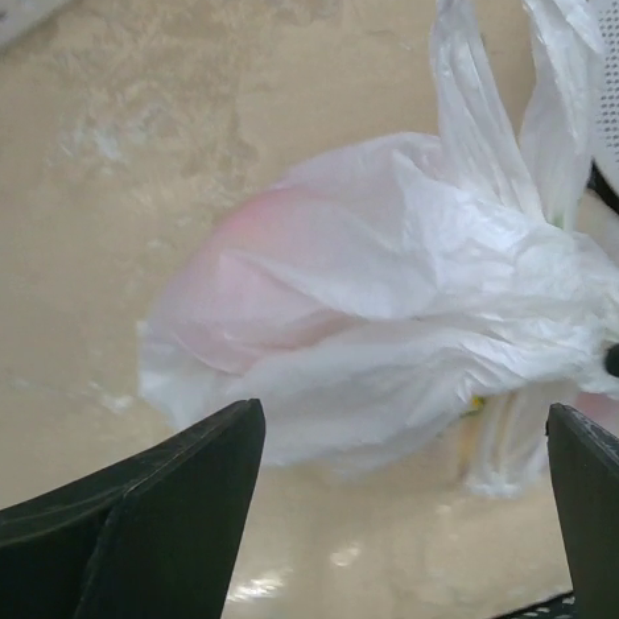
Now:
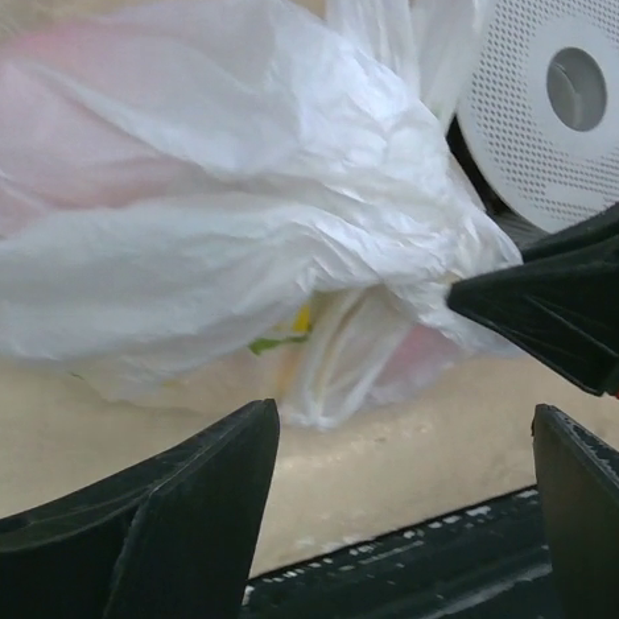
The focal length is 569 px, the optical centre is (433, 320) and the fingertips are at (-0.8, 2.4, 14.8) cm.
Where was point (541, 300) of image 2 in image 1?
out of view
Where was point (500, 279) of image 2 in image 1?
out of view
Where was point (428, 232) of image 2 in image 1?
[569, 329]
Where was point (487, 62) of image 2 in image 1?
[617, 95]
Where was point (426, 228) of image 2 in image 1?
[567, 325]
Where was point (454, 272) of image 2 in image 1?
[608, 340]
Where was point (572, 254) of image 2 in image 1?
out of view
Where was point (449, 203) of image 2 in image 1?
[585, 296]
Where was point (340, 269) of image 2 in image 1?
[491, 379]
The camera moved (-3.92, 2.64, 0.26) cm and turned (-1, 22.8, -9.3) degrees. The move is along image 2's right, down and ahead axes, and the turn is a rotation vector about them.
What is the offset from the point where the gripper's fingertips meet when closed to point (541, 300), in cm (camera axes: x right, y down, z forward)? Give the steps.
Match in image 1: out of view, so can't triangulate
Depth by eye ~ 23.2 cm
Right of the camera = (x - centre x) * depth / focal length = (541 - 433) * 23.2 / 569 = 4.4 cm
Down from the camera = (y - centre y) * depth / focal length = (300 - 320) * 23.2 / 569 = -0.8 cm
Offset = (right, down, depth) - fingertips = (4.4, -0.8, 23.2) - (-0.8, 2.4, 14.8) = (5.2, -3.2, 8.4) cm
Is that point where the fingertips would close? no
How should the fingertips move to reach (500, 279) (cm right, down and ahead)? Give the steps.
Match in image 1: out of view, so can't triangulate
Depth by eye ~ 23.6 cm
Right of the camera = (x - centre x) * depth / focal length = (500 - 433) * 23.6 / 569 = 2.8 cm
Down from the camera = (y - centre y) * depth / focal length = (279 - 320) * 23.6 / 569 = -1.7 cm
Offset = (right, down, depth) - fingertips = (2.8, -1.7, 23.6) - (-0.8, 2.4, 14.8) = (3.6, -4.1, 8.8) cm
Is that point where the fingertips would close? no
